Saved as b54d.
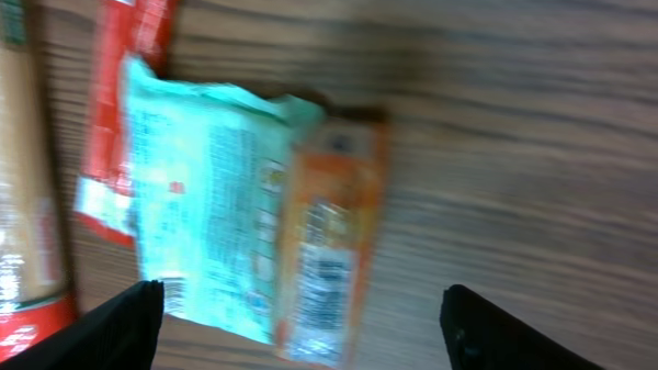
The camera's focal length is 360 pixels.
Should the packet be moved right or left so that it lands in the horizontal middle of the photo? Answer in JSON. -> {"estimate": "right"}
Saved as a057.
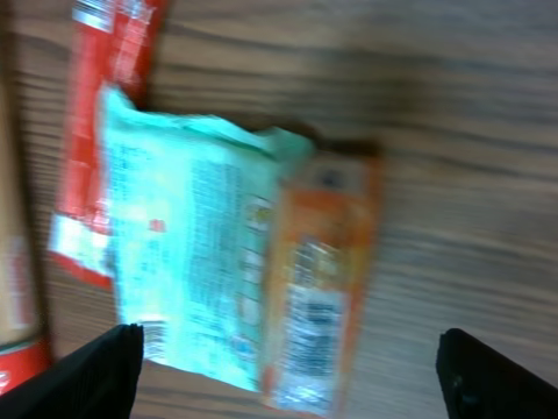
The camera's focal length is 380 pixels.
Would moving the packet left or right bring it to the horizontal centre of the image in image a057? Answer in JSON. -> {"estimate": "right"}
